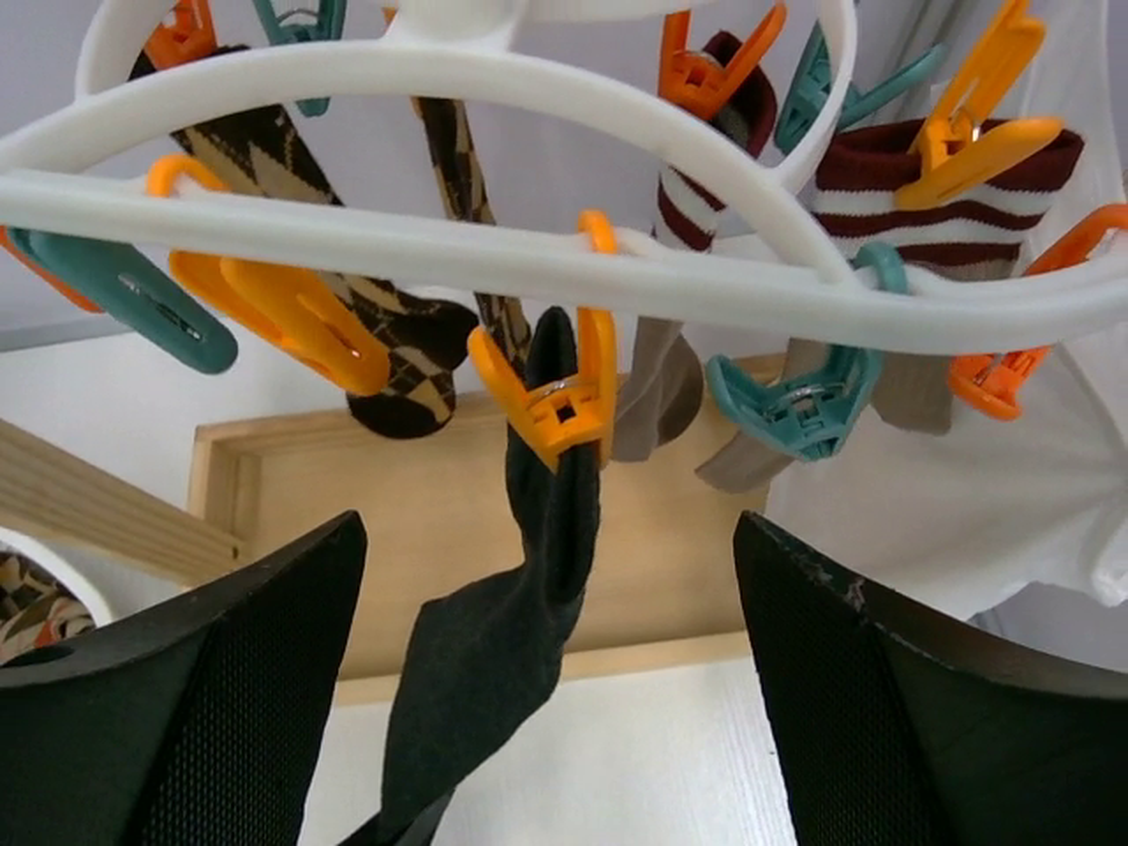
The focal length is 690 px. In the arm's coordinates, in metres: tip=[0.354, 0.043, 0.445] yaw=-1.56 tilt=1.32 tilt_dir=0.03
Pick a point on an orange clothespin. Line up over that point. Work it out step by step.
Orange clothespin: pixel (570, 413)
Where the gripper would land: (582, 693)
Error right in the picture ≈ 0.005 m
Error up in the picture ≈ 0.021 m
Picture right, in the arm's axes = (cos(yaw), sin(yaw)) = (cos(-1.56), sin(-1.56)) = (0.011, -1.000)
Picture up, in the arm's axes = (-sin(yaw), cos(yaw)) = (1.000, 0.011)
Move = error right × picture right + error up × picture up = 0.005 × (0.011, -1.000) + 0.021 × (1.000, 0.011) = (0.021, -0.005) m
Goal = tip + move = (0.354, 0.043) + (0.021, -0.005) = (0.375, 0.038) m
Length of the move = √(0.021² + (-0.005)²) = 0.022 m
Lined up already (within 0.02 m)? 0.022 ≥ 0.02, so no
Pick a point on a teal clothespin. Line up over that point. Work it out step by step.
Teal clothespin: pixel (111, 274)
Where the gripper would land: (582, 693)
Error right in the picture ≈ -0.097 m
Error up in the picture ≈ 0.051 m
Picture right, in the arm's axes = (cos(yaw), sin(yaw)) = (cos(-1.56), sin(-1.56)) = (0.011, -1.000)
Picture up, in the arm's axes = (-sin(yaw), cos(yaw)) = (1.000, 0.011)
Move = error right × picture right + error up × picture up = -0.097 × (0.011, -1.000) + 0.051 × (1.000, 0.011) = (0.050, 0.098) m
Goal = tip + move = (0.354, 0.043) + (0.050, 0.098) = (0.404, 0.141) m
Length of the move = √(0.050² + 0.098²) = 0.110 m
Lined up already (within 0.02 m)? 0.110 ≥ 0.02, so no
